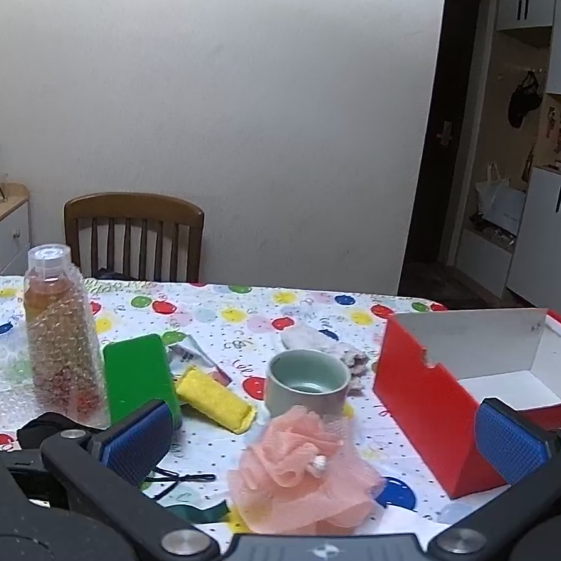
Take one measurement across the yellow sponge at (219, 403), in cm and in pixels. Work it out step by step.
Physical size ≈ 9.1 cm
Edge pixels: (180, 378), (251, 424)
Size in pixels = √((251 - 180)² + (424 - 378)²) = 85 px
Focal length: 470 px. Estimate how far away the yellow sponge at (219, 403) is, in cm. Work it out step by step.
Depth = focal length × physical size / size in pixels = 470 × 9.1 / 85 = 50.3 cm
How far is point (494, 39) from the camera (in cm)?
282.1
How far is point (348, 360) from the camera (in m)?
0.61
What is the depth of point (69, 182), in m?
1.25
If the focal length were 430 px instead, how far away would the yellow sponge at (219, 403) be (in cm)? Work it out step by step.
Depth = focal length × physical size / size in pixels = 430 × 9.1 / 85 = 46.0 cm
